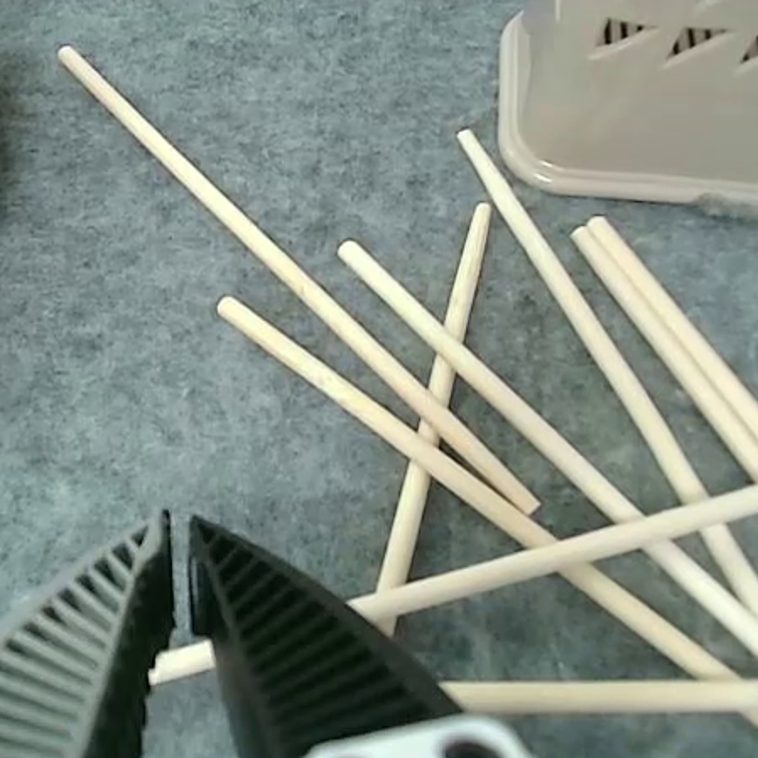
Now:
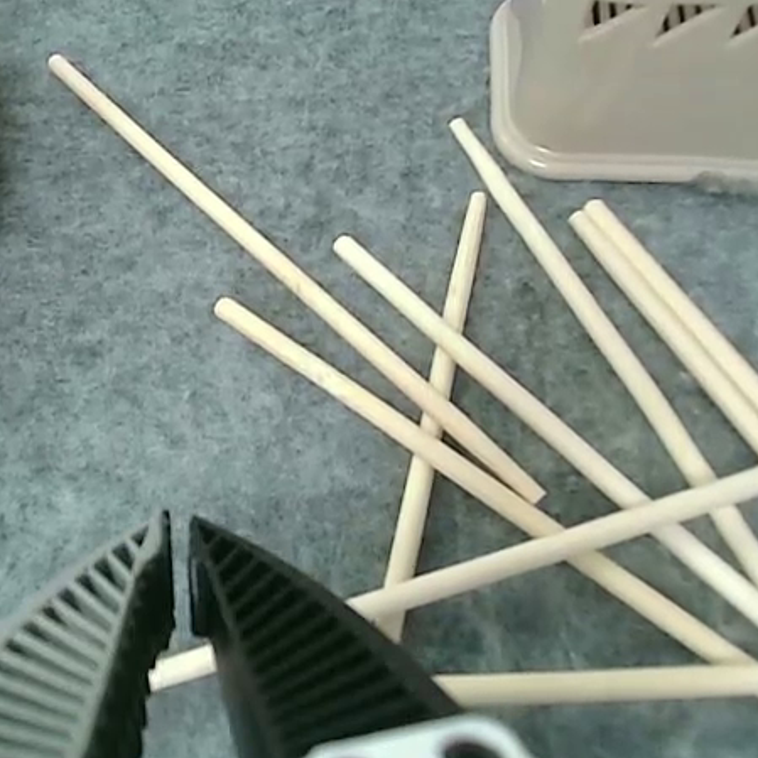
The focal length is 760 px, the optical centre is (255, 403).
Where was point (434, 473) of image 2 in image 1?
[430, 480]
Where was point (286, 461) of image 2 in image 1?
[282, 462]
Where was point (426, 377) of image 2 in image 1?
[425, 384]
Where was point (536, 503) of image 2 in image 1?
[530, 514]
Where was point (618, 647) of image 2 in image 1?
[605, 659]
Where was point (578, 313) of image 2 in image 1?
[577, 327]
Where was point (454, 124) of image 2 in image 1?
[462, 134]
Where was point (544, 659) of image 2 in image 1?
[532, 668]
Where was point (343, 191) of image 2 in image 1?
[349, 196]
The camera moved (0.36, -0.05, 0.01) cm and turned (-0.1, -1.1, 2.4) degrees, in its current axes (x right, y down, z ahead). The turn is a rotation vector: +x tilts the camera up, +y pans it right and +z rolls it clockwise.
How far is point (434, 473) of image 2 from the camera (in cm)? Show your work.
Same point in image 1: (430, 480)
Lens distortion: small
Corrected for the turn = (430, 480) rotated by (0.1, 1.1, -2.4) degrees = (448, 471)
Disparity in x = 448 - 434 = 14 px
Pixels from centre = 448 - 255 = 193 px
Depth = (focal length × move right - pixels from centre × move ahead) / disparity = (760 × 0.36 - 193 × 0.01) / 14 = (273.6 - 1.93) / 14 = 271.67 / 14 = 19.4 cm
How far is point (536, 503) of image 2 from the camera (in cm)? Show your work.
Same point in image 1: (530, 514)
Lens distortion: small
Corrected for the turn = (530, 514) rotated by (0.1, 1.1, -2.4) degrees = (551, 501)
Disparity in x = 551 - 536 = 15 px
Pixels from centre = 551 - 255 = 296 px
Depth = (focal length × move right - pixels from centre × move ahead) / disparity = (760 × 0.36 - 296 × 0.01) / 15 = (273.6 - 2.96) / 15 = 270.64 / 15 = 18.0 cm
